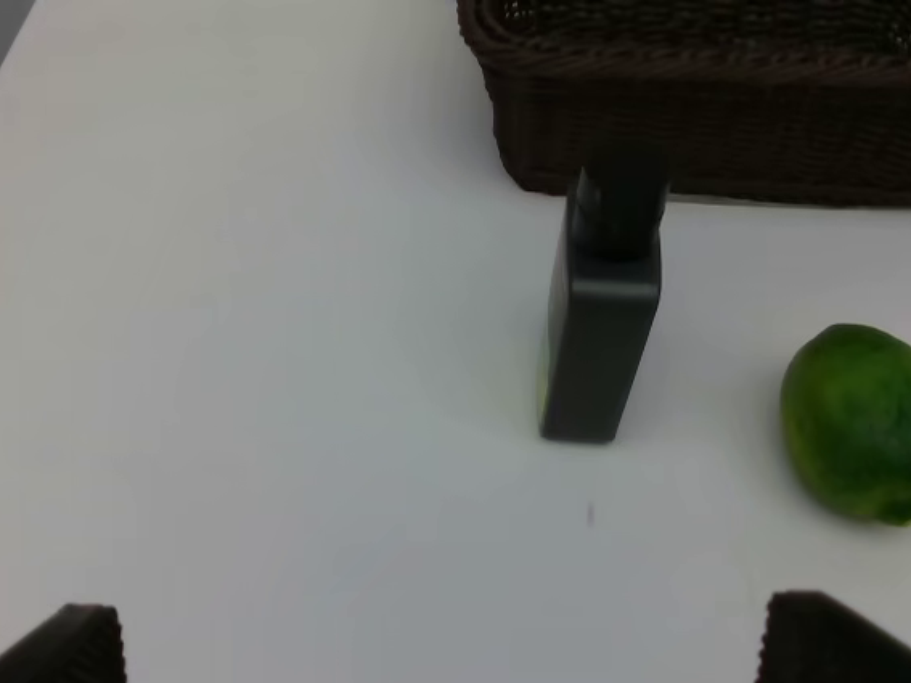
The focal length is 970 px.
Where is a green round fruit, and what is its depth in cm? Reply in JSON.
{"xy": [855, 421], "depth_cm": 38.1}
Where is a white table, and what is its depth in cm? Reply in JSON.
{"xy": [216, 322], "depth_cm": 46.7}
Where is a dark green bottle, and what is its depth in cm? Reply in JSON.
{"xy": [600, 330], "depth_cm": 36.1}
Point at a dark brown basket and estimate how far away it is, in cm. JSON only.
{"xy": [728, 113], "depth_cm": 46.2}
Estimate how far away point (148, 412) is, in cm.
43.7
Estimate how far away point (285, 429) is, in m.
0.434
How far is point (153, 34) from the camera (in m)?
0.594
